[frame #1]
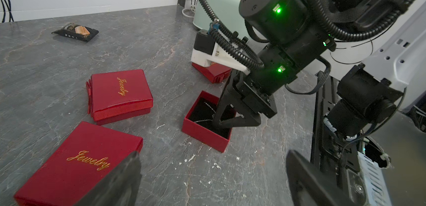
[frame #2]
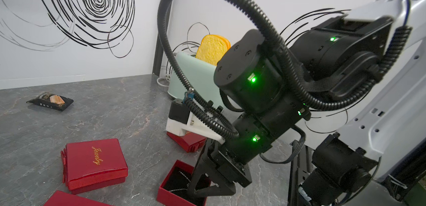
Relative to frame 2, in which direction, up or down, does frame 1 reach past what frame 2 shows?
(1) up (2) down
2
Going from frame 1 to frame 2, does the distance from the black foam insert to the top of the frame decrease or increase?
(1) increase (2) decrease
1
